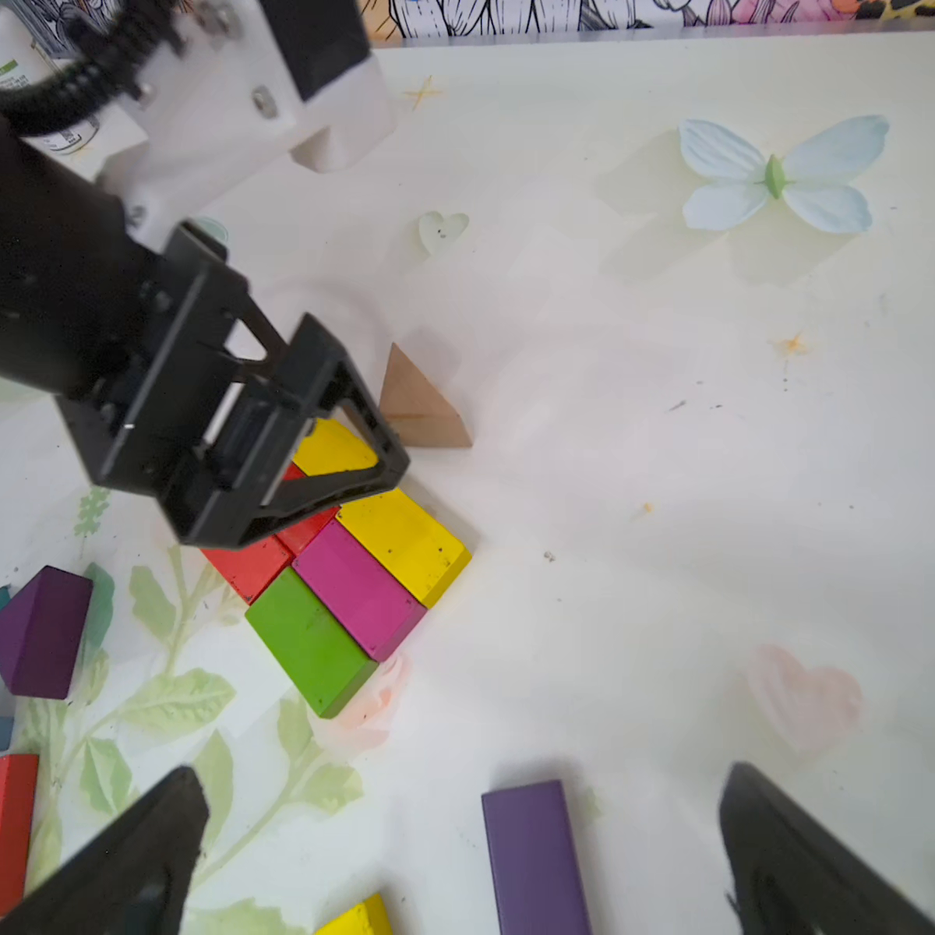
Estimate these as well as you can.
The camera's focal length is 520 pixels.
Query: From where the fingers are now, what move reaches the purple brick at (535,859)? Give all three directions.
Result: Right: 2.5 centimeters; down: 10.1 centimeters; forward: 4.7 centimeters
